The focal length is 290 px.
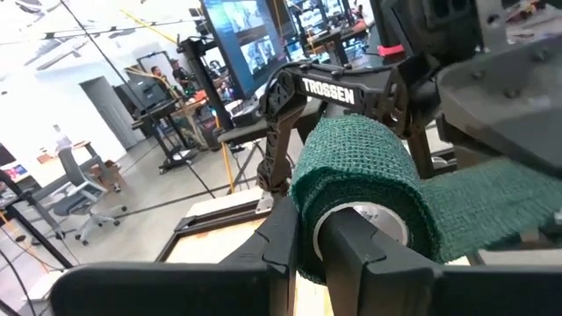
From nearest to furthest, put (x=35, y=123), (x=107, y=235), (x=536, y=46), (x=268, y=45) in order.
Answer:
1. (x=536, y=46)
2. (x=268, y=45)
3. (x=107, y=235)
4. (x=35, y=123)

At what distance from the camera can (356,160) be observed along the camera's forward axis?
0.090m

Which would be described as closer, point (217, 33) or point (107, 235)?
point (217, 33)

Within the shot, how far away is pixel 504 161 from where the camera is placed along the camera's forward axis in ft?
0.380

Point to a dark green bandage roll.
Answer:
(356, 175)

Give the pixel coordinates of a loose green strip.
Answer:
(492, 202)

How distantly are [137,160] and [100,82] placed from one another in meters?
1.430

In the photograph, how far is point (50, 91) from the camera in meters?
4.167

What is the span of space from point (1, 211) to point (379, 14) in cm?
283.6

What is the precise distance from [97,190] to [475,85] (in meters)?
4.016

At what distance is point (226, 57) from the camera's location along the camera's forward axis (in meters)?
0.955

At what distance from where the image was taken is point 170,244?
0.849 metres

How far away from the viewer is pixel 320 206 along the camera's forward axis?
8.9 cm

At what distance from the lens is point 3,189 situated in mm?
2128

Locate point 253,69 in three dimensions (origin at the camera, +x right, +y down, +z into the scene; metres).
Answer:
(-0.117, -0.355, 1.112)

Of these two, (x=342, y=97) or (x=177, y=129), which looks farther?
(x=177, y=129)

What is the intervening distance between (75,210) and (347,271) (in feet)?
13.135

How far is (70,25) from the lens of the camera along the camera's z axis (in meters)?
4.006

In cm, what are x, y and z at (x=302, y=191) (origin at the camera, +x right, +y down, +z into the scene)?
(0.6, 1.0, 9.3)
